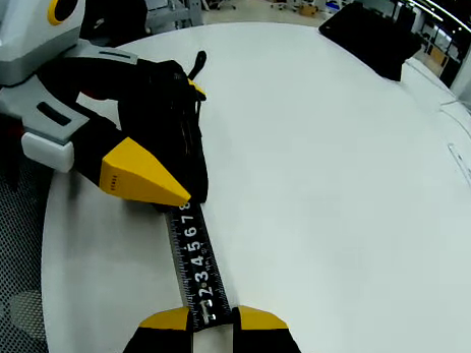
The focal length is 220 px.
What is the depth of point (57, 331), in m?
0.12
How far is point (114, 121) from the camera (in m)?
0.22
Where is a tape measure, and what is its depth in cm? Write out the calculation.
Position in the image: (201, 285)
Edges: (178, 272), (215, 261)
Size in pixels = √((215 − 178)² + (272 − 261)²) = 39 px
Physical size ≈ 2.2 cm
Depth = focal length × physical size / size in pixels = 220 × 2.2 / 39 = 12.4 cm
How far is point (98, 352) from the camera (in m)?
0.11
